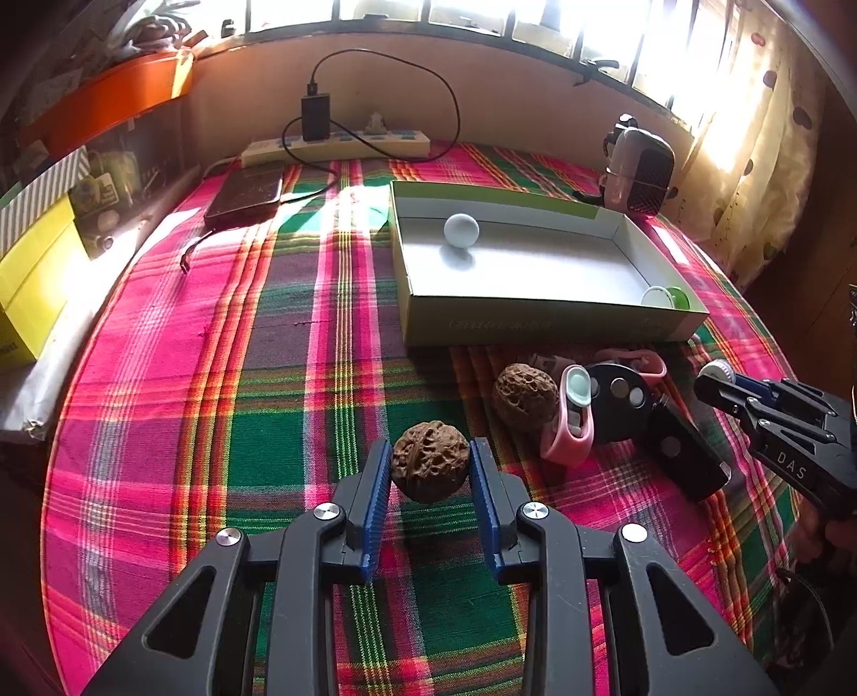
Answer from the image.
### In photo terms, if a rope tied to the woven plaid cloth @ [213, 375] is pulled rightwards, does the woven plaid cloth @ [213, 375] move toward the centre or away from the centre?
toward the centre

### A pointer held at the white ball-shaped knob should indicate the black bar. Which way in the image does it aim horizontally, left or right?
right

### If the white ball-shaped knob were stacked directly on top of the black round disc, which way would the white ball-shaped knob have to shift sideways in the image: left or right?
right

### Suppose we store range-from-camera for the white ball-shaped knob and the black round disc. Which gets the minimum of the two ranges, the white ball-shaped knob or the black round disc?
the black round disc

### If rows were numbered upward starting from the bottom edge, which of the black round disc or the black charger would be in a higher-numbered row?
the black charger

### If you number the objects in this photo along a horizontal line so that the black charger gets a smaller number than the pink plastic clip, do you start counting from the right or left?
left

